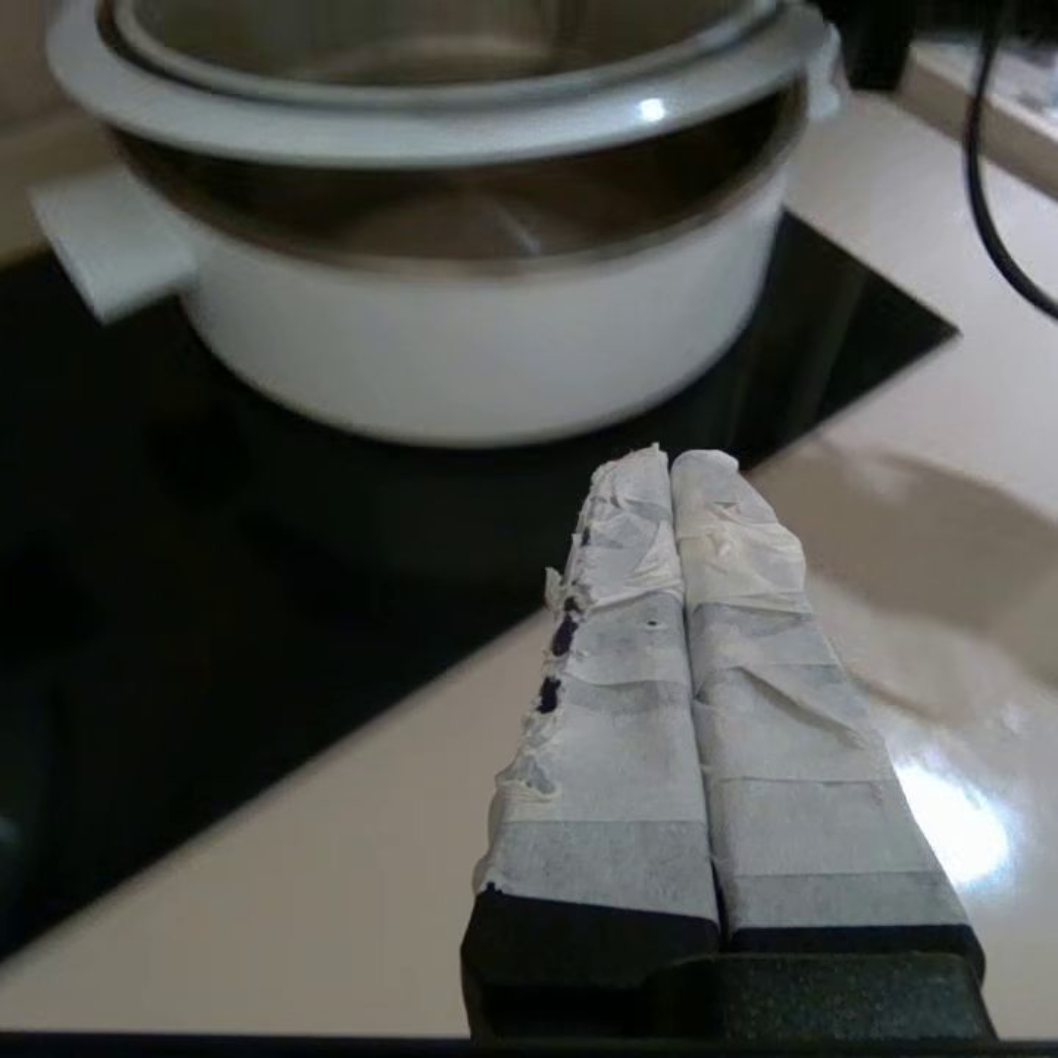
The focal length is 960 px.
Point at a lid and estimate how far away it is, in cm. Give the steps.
Location: (343, 108)
Edges: (60, 83), (788, 83)
Size in the image = 788 - 60 = 728 px
Actual size: about 26.6 cm
Distance from the camera = focal length * actual size / size in the image = 960 * 26.6 / 728 = 35.1 cm
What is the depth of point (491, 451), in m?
0.462
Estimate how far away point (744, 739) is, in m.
0.089
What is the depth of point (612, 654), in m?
0.097
